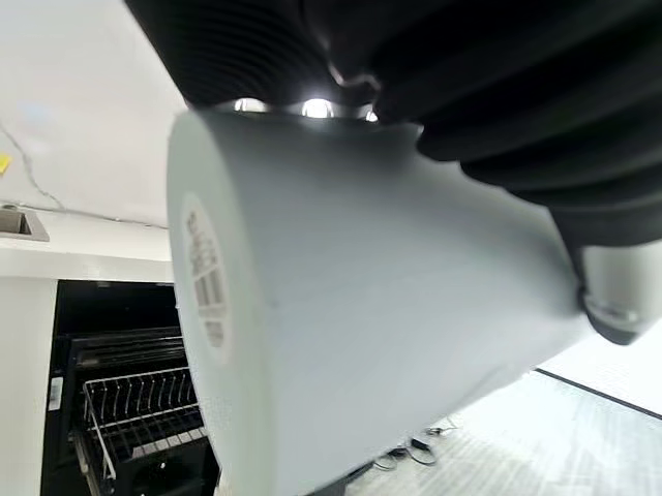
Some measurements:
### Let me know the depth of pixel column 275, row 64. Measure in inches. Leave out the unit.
2.8

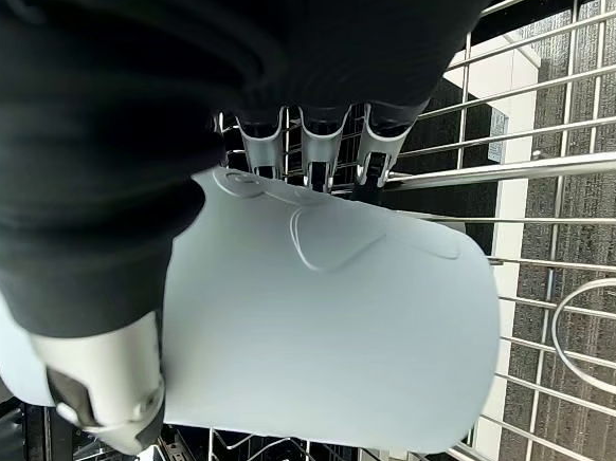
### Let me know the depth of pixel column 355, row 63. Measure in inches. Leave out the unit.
2.5

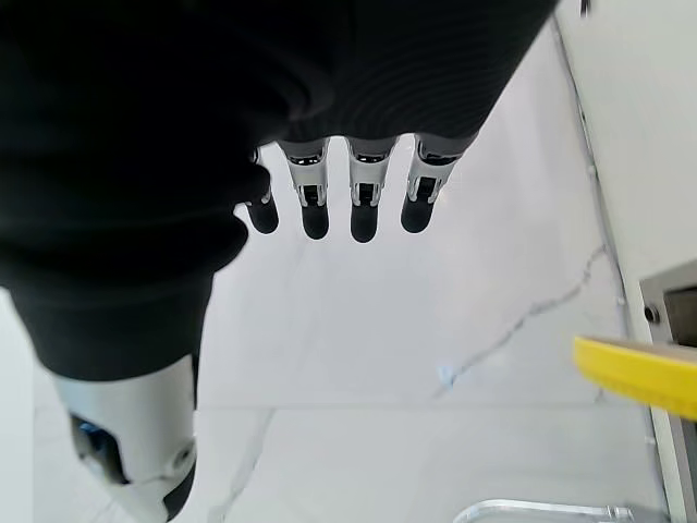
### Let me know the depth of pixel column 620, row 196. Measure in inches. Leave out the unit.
17.1

